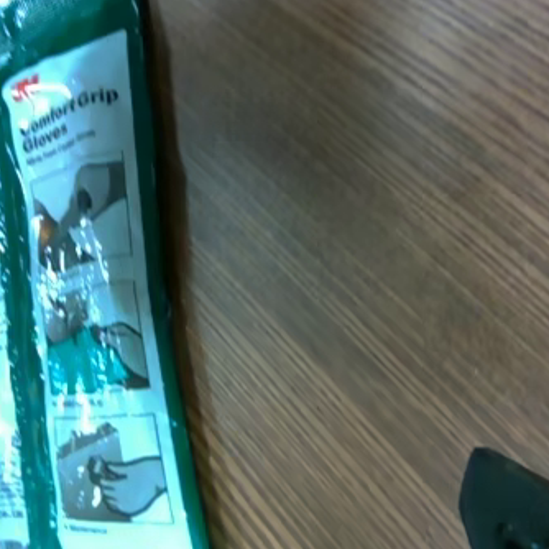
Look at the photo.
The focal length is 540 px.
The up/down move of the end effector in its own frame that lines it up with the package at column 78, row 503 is 0.092 m down.
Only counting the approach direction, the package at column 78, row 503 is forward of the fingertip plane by 0.077 m.
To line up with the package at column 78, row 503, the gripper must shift left.
